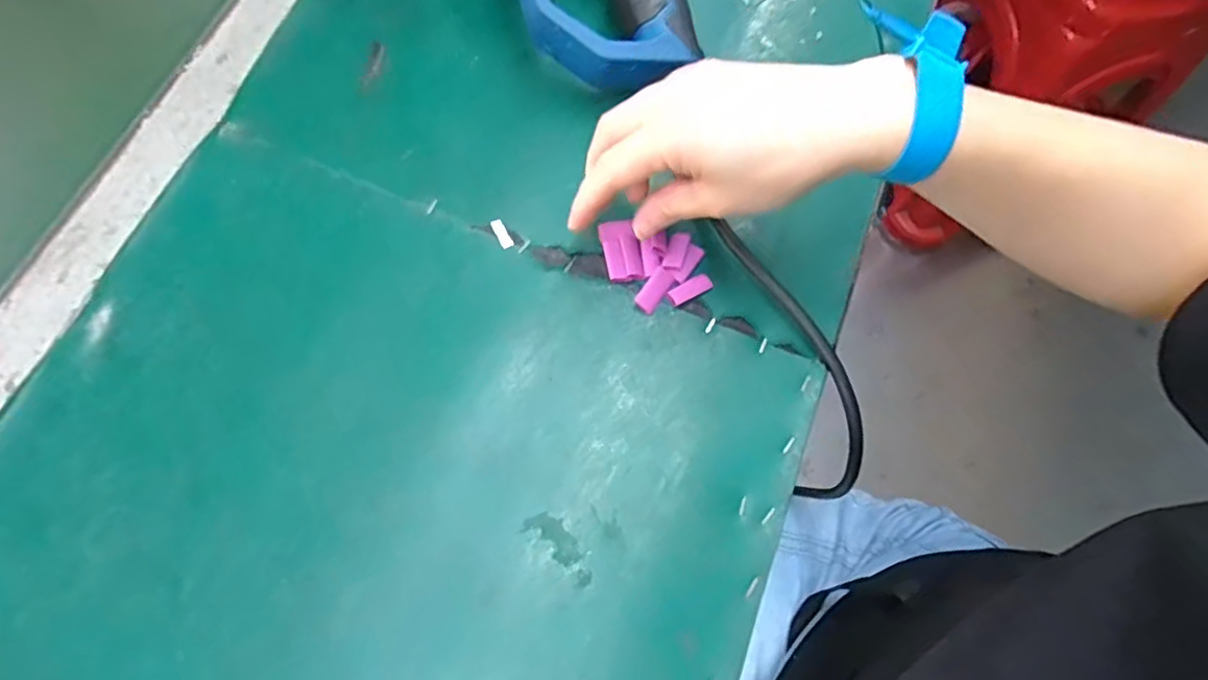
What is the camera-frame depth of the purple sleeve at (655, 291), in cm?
36.2
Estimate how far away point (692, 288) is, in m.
0.360
